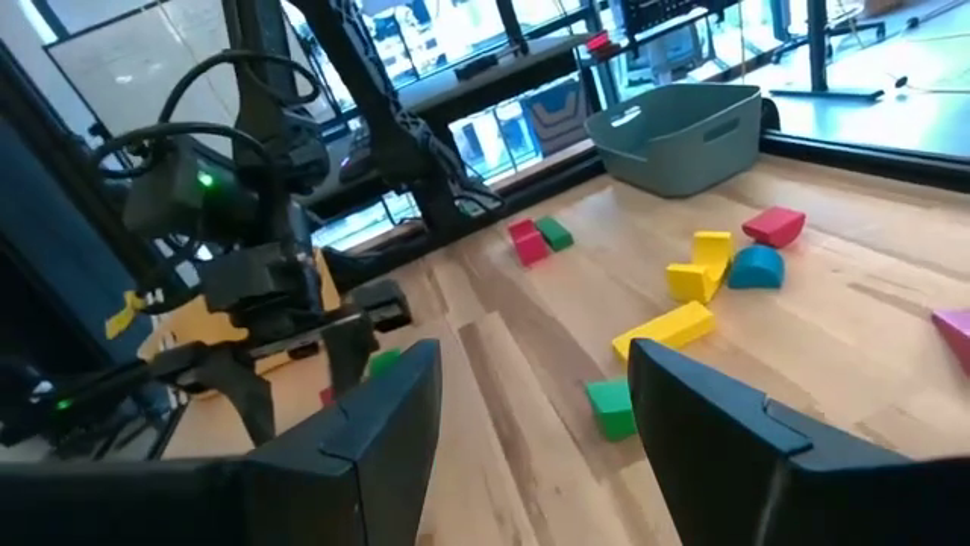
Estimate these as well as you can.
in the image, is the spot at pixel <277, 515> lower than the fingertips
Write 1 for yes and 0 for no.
1

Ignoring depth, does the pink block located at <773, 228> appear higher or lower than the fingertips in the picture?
higher

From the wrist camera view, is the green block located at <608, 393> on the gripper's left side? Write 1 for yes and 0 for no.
0

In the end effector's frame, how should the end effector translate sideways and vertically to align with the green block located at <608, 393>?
6.0 cm to the right, then 12.3 cm down

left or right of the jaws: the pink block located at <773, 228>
right

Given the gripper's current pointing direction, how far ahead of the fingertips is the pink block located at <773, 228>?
~29.4 cm

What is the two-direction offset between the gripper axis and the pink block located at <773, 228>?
21.6 cm to the right, then 5.0 cm down

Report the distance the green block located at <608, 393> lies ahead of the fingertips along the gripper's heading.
~16.8 cm

